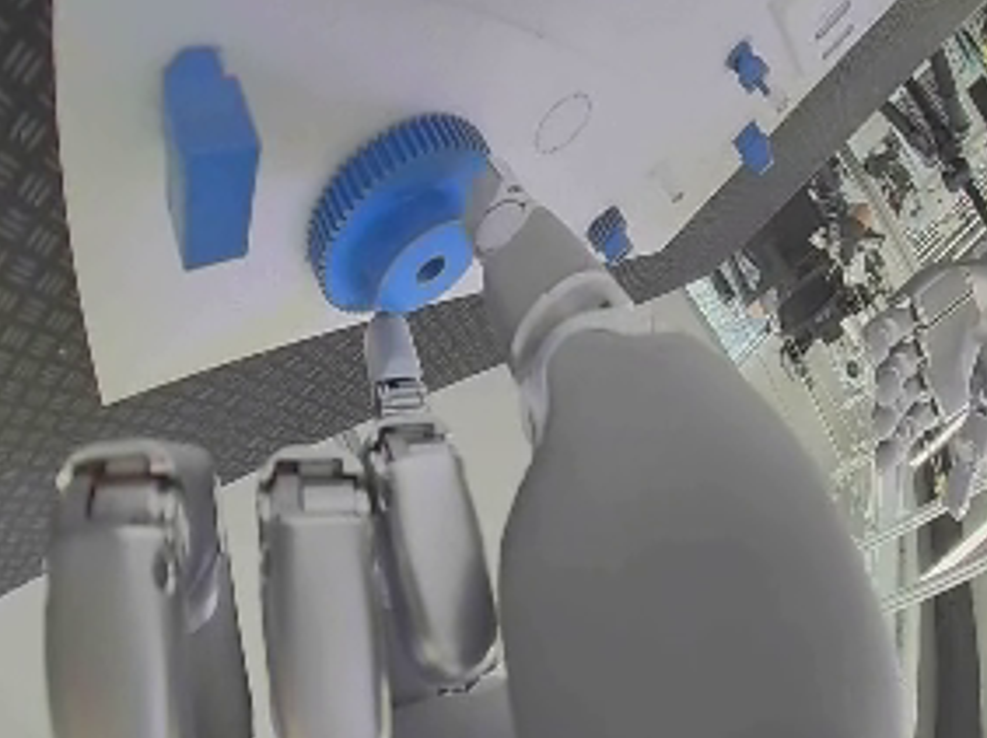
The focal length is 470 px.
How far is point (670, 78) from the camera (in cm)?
16.6
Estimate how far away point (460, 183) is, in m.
0.122
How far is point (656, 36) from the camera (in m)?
0.139
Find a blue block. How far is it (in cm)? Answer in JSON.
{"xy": [208, 148], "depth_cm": 5.6}
